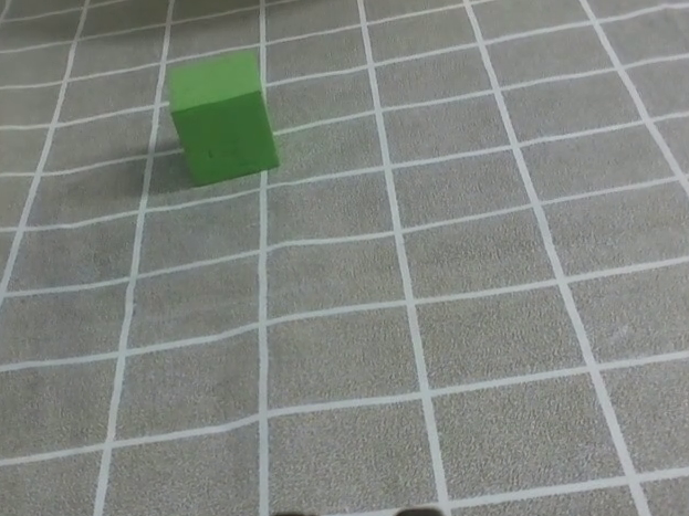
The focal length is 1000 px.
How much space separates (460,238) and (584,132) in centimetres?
7.5

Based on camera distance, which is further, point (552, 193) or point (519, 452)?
point (552, 193)

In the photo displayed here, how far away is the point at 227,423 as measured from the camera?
11.73 inches

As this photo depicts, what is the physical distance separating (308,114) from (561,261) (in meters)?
0.146

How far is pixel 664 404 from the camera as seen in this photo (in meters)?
0.278

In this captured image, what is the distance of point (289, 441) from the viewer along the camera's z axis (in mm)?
289

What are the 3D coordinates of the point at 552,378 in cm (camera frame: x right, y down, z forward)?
(6.0, 3.5, 29.2)

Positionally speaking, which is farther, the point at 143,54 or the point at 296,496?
the point at 143,54

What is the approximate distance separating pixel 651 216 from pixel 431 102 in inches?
4.58

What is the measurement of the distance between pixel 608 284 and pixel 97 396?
0.166 meters

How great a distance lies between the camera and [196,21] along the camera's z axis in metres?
0.524

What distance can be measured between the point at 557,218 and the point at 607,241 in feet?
0.069

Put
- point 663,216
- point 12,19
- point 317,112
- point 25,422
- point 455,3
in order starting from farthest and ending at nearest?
1. point 12,19
2. point 455,3
3. point 317,112
4. point 663,216
5. point 25,422

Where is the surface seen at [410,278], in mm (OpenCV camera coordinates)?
(22, 7, 337)

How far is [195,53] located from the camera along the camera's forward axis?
494 millimetres

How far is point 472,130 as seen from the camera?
40.1 centimetres

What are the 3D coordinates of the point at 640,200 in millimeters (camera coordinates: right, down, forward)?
(101, -19, 350)

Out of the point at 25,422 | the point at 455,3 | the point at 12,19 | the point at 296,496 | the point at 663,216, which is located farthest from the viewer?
the point at 12,19

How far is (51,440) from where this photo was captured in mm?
305

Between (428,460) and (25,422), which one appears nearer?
(428,460)

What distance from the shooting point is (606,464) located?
26.6 cm

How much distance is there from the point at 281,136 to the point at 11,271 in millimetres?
122

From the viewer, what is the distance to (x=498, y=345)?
306 mm
